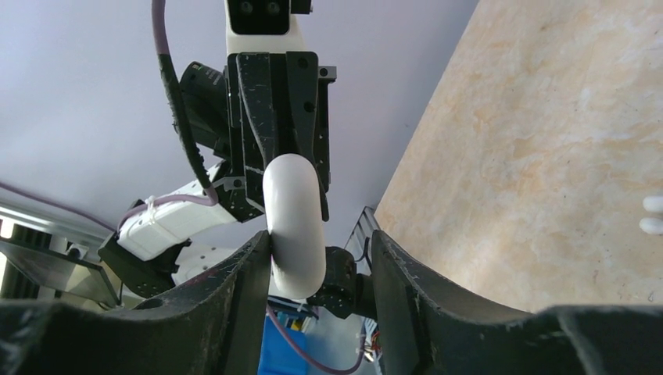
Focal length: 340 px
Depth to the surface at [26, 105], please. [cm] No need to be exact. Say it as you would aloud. Sixty-seven centimetres.
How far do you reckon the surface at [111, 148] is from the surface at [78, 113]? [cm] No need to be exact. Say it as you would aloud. Nine centimetres.
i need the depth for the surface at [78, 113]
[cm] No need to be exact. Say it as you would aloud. Sixty-nine centimetres.
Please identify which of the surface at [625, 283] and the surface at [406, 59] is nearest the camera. The surface at [625, 283].
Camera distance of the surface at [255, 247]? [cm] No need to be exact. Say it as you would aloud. Twelve centimetres.
